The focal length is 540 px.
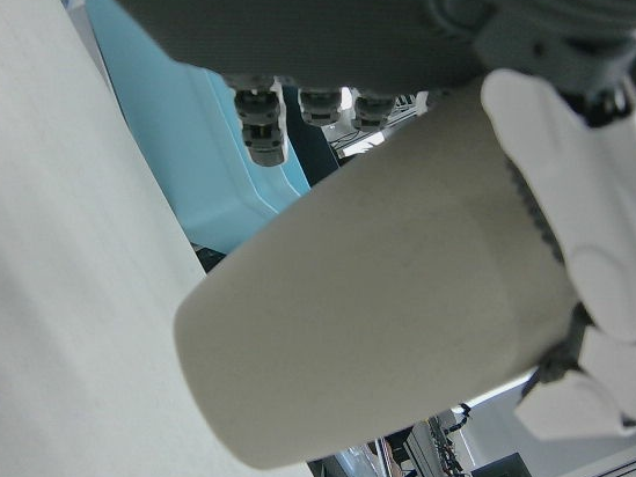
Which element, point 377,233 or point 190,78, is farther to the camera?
point 190,78

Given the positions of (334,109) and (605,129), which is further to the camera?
(334,109)

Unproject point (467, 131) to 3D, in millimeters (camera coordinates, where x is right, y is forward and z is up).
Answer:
(30, 108, 22)

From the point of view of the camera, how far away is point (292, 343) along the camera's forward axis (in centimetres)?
12.3

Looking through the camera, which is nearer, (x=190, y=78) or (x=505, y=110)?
(x=505, y=110)

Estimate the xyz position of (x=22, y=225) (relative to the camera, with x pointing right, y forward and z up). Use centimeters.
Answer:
(-16.6, 30.2, 0.8)

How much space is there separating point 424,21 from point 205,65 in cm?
3.7

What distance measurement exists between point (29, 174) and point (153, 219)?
0.154 m

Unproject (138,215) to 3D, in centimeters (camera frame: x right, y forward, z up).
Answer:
(-15.1, 45.1, 1.9)

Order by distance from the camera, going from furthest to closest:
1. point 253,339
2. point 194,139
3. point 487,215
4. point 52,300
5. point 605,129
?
point 194,139 → point 52,300 → point 253,339 → point 487,215 → point 605,129

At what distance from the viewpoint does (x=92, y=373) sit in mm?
304

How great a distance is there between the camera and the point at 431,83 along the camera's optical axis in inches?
3.68

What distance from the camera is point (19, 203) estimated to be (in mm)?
307

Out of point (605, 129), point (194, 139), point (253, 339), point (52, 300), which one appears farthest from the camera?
point (194, 139)

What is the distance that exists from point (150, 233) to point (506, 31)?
1.394 feet

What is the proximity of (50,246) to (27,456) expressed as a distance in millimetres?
126

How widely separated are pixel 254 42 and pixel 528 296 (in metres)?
0.071

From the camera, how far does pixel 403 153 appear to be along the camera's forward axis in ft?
0.380

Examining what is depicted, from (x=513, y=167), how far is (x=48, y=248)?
293 mm

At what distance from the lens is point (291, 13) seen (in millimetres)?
77

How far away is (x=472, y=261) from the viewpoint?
10.8 centimetres

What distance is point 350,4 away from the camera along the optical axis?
0.075 meters

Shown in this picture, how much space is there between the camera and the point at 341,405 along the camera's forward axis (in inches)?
4.82
